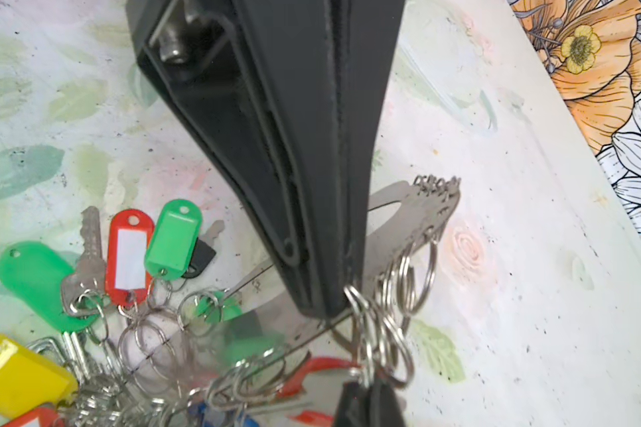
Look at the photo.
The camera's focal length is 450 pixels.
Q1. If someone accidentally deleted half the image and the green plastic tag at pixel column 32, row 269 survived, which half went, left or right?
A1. Right

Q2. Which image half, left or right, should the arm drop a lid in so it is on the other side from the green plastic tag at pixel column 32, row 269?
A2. Right

